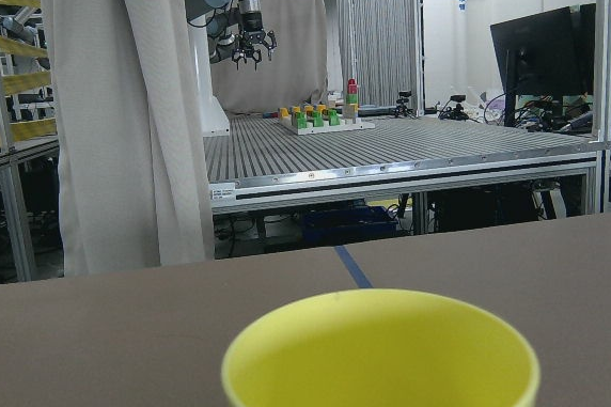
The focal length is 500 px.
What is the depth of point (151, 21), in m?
0.88
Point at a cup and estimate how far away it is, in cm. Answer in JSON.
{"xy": [370, 360], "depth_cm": 15.0}
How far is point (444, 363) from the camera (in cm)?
14.0
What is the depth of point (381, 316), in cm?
15.2
